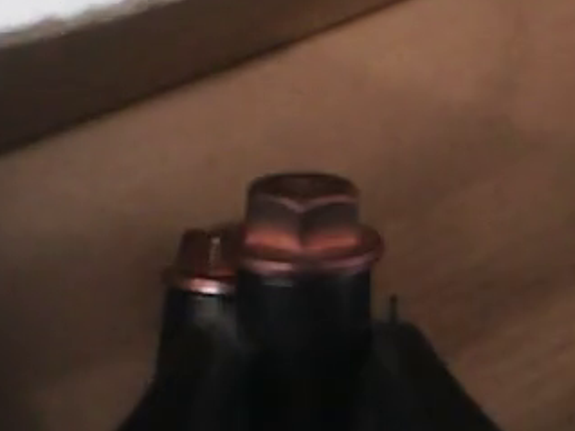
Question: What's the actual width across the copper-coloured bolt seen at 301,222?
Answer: 1.4 cm

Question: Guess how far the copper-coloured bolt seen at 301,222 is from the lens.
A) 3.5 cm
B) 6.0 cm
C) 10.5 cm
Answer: C)

